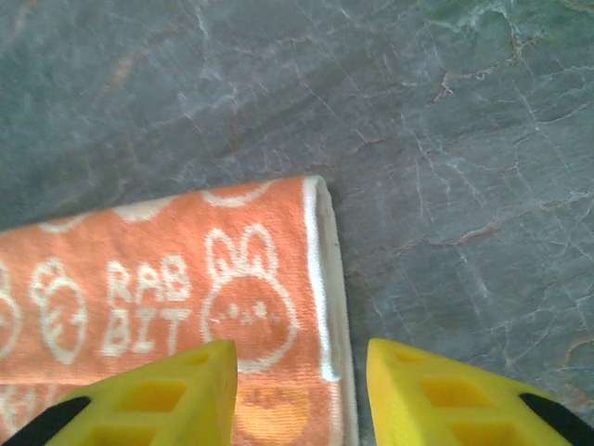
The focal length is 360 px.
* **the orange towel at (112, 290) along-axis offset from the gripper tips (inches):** 3.5
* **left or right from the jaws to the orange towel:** left
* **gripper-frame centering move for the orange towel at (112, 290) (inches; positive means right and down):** [-4.0, 1.8]
